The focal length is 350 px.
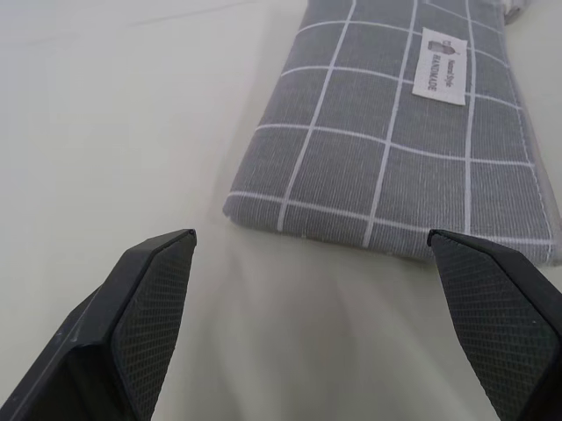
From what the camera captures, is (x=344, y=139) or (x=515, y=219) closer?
(x=515, y=219)

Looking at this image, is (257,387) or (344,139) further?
(344,139)

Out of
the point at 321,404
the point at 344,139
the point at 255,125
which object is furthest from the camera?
the point at 255,125

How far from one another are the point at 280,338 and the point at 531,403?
0.227ft

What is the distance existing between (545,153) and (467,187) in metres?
0.053

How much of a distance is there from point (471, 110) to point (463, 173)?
3.8cm

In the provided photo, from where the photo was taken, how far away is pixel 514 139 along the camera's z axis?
0.470ft

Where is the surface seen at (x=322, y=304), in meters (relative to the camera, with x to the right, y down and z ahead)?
(0.015, 0.032, 0.120)

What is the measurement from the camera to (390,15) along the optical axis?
183 millimetres

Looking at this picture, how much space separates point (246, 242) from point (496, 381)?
9.1cm

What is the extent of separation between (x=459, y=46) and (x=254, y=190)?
0.441 feet

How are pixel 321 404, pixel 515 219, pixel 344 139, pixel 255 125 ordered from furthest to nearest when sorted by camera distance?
1. pixel 255 125
2. pixel 344 139
3. pixel 515 219
4. pixel 321 404

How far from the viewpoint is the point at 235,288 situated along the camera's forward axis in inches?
4.90

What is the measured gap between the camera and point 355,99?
0.514 ft

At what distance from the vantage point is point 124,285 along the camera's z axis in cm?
6.6

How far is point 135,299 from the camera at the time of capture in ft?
0.210

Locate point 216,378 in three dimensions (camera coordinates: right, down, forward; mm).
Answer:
(-19, 51, 105)

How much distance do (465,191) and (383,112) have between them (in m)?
0.050

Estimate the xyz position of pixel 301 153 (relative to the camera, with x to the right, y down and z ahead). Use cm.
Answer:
(0.9, -2.5, 14.4)

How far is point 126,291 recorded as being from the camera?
0.065m

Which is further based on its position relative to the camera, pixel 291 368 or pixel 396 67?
pixel 396 67

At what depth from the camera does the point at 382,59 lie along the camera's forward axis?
16.7 cm

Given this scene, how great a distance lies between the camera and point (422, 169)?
0.135 meters
